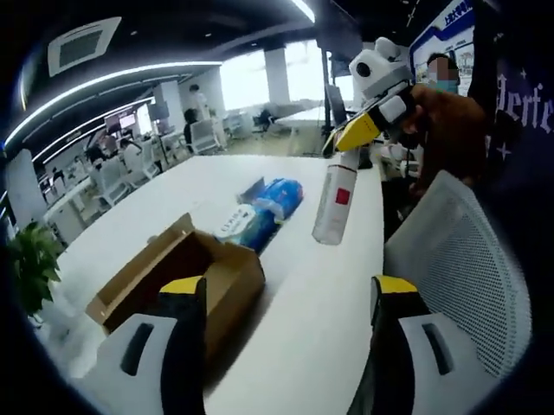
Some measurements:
How far is it from the point at 198,118 over to the point at 227,64?
A: 2390 millimetres
B: 1686 millimetres
C: 3389 millimetres
-> C: 3389 millimetres
How far is it from the point at 428,275 over to the point at 366,262?
A: 153 millimetres
B: 70 millimetres
-> A: 153 millimetres
How far is it from the point at 353,327 over to the point at 305,245?
A: 309 millimetres
B: 142 millimetres
C: 209 millimetres
-> C: 209 millimetres
What is the depth value of the point at 305,245?
A: 244 millimetres
B: 150 millimetres
C: 397 millimetres
-> C: 397 millimetres
Depth of the point at 227,64 from the viewer?
A: 1032 millimetres
B: 4482 millimetres
C: 2747 millimetres
D: 1684 millimetres
-> B: 4482 millimetres
In terms of distance from the camera, does the point at 322,232 exceed the point at 198,118?
A: No
B: Yes
-> A: No
